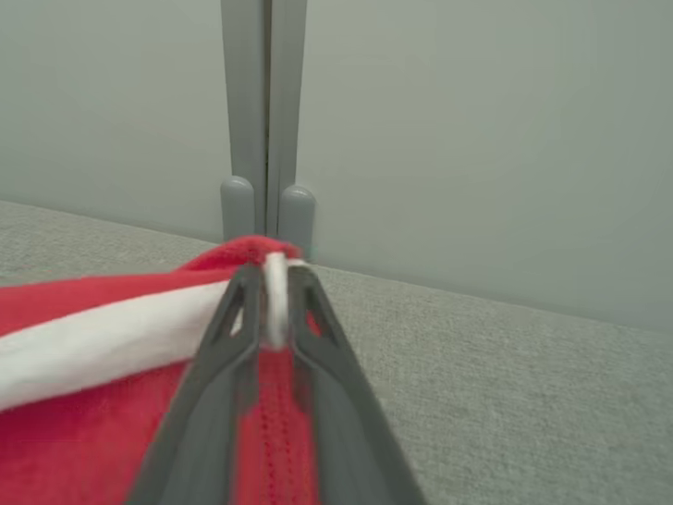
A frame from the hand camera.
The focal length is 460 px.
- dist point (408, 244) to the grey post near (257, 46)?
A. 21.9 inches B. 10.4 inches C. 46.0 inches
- B. 10.4 inches
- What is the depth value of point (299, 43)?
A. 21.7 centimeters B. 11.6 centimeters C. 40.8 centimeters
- C. 40.8 centimeters
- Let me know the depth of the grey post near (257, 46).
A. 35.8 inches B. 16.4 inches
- B. 16.4 inches
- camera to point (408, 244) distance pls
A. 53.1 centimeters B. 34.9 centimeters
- A. 53.1 centimeters
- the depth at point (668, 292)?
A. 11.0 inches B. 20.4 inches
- B. 20.4 inches
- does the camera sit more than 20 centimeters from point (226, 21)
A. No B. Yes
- B. Yes
